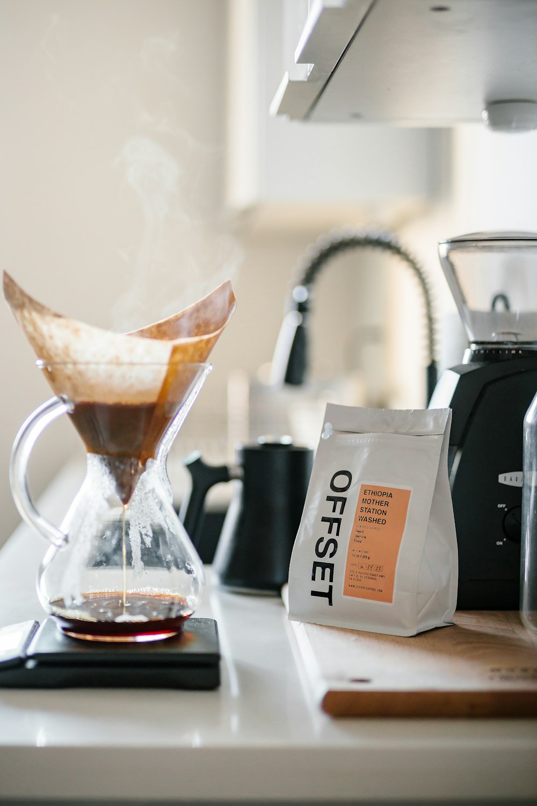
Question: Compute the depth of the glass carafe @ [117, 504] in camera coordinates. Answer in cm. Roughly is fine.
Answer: Maybe 98 cm.

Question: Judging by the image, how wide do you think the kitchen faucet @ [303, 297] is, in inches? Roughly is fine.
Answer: About 9 in across.

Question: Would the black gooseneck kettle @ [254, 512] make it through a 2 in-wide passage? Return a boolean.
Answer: False

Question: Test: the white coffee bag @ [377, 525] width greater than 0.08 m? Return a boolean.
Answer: True

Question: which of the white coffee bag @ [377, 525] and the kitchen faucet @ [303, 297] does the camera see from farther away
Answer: The kitchen faucet lies farther out.

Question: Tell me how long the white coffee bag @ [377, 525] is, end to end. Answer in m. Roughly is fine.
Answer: I'd say 0.18 m.

